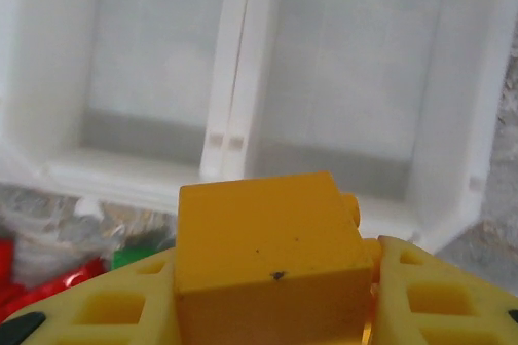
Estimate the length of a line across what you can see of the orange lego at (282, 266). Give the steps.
Physical size ≈ 3.6 cm
Edge pixels: (176, 266), (373, 266)
Size in pixels = 373 − 176 = 197 px
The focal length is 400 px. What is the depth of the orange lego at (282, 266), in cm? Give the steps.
Distance from the camera = focal length × physical size ÷ size in pixels = 400 × 3.6 ÷ 197 = 7.3 cm
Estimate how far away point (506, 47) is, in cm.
17.8
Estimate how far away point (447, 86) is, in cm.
21.8
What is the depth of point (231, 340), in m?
0.076
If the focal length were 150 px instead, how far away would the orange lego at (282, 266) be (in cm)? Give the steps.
Distance from the camera = focal length × physical size ÷ size in pixels = 150 × 3.6 ÷ 197 = 2.7 cm
